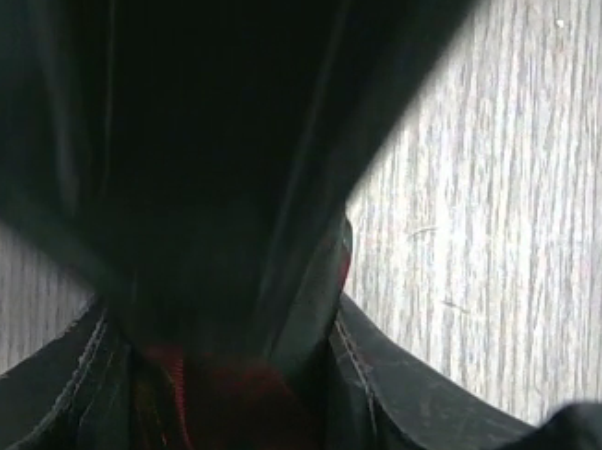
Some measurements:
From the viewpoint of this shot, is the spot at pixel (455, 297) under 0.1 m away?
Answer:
no
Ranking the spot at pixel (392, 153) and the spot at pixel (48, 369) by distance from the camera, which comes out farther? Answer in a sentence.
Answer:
Of the spot at pixel (392, 153) and the spot at pixel (48, 369), the one with the larger depth is the spot at pixel (392, 153).
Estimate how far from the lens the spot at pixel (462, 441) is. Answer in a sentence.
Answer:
The camera sees the spot at pixel (462, 441) at a depth of 0.070 m.
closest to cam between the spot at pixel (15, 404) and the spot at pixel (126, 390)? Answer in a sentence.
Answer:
In the depth comparison of the spot at pixel (15, 404) and the spot at pixel (126, 390), the closer one is the spot at pixel (15, 404).
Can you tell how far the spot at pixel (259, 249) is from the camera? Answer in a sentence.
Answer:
Seen from the camera, the spot at pixel (259, 249) lies at a depth of 0.081 m.
